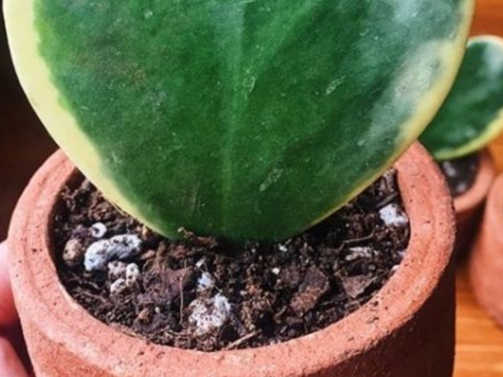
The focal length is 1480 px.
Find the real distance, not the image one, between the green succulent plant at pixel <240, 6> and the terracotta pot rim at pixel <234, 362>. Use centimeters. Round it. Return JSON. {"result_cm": 5}
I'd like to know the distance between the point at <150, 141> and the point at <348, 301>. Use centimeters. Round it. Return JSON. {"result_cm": 4}
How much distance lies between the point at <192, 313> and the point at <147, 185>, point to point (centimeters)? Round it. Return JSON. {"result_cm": 2}
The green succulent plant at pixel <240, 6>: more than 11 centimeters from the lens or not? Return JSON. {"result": true}
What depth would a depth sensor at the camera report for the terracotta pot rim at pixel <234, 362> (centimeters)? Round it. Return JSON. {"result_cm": 22}
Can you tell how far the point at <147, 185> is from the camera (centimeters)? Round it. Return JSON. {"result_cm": 24}
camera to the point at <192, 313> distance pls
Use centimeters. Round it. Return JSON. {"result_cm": 23}
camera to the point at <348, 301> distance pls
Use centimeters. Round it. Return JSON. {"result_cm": 23}
